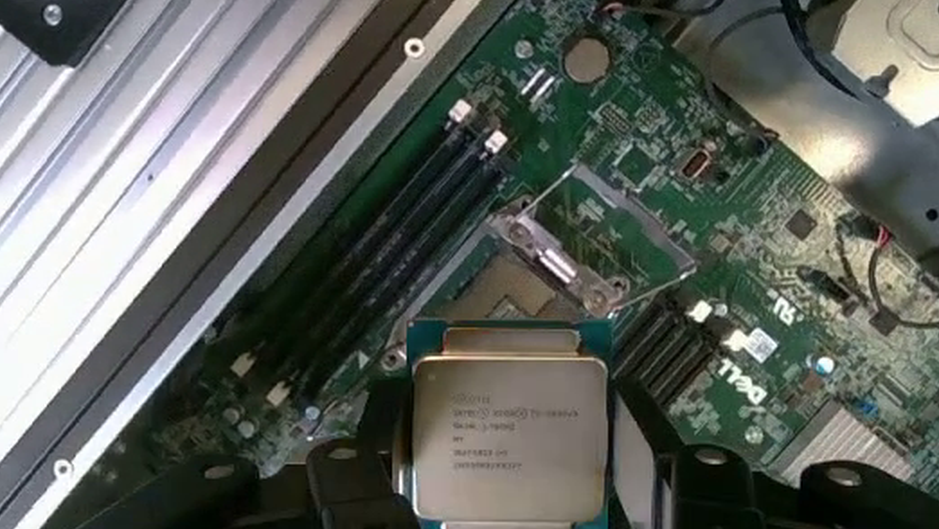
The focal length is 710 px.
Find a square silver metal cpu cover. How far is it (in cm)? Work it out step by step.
Position in the image: (511, 425)
Edge pixels: (509, 353), (509, 522)
Span in the image = 522 - 353 = 169 px
True span ≈ 3.2 cm
Distance = focal length × true span / span in the image = 710 × 3.2 / 169 = 13.4 cm
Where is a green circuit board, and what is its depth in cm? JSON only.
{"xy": [612, 146], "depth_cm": 31.7}
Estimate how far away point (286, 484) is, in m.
0.105
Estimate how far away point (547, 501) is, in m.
0.135
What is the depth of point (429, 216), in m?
0.318
